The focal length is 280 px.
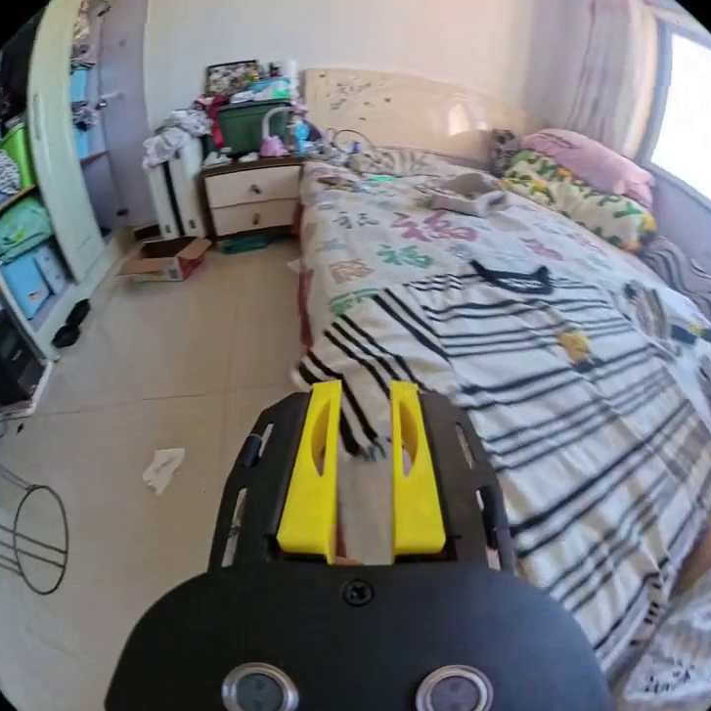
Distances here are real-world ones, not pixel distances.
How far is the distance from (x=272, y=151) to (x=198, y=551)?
184.9 cm

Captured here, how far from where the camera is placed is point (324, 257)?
57.4 cm

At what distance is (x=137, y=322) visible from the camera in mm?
1169

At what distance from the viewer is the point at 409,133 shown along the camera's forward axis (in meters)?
1.616

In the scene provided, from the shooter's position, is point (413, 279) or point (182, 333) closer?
point (413, 279)

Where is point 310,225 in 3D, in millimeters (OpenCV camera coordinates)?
(-132, -376, 747)

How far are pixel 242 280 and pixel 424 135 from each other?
166.8cm

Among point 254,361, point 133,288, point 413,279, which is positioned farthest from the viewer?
point 133,288

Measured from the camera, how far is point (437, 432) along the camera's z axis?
0.089m

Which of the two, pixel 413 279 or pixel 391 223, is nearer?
pixel 413 279

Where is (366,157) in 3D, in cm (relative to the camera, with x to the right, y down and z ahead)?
(4.4, -103.9, 124.3)

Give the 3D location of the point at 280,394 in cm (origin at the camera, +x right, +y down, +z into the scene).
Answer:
(-25.5, 12.8, 90.1)

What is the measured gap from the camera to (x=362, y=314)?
15.99 inches

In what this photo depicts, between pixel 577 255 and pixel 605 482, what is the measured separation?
780mm

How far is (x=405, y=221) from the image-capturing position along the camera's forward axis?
2.312 feet

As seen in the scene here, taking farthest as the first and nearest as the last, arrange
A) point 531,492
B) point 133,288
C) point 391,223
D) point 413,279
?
point 133,288 > point 391,223 > point 413,279 > point 531,492

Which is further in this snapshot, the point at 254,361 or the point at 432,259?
the point at 254,361

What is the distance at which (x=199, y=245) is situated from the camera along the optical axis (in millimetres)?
1384

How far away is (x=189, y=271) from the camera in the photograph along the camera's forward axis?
140.8 cm

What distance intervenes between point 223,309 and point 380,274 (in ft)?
3.219

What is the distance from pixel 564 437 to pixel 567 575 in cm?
16.6

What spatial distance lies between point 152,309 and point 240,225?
0.703m

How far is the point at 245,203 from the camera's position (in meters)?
1.401
